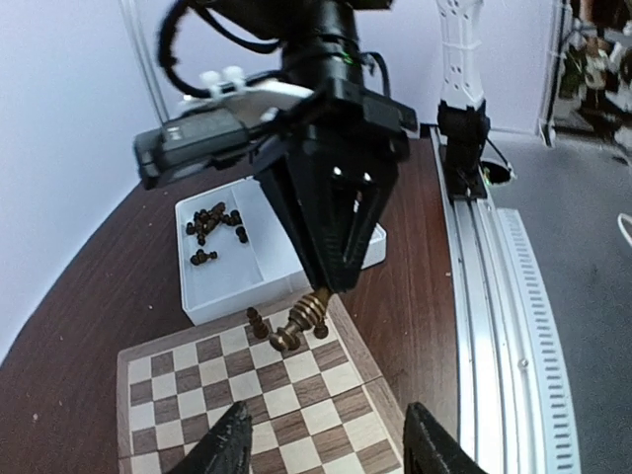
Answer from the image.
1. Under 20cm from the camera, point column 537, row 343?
no
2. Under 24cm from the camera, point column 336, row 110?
yes
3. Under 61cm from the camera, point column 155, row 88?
no
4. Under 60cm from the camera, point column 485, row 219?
yes
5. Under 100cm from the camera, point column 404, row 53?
yes
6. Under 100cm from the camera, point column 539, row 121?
yes
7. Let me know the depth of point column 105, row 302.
45.2cm
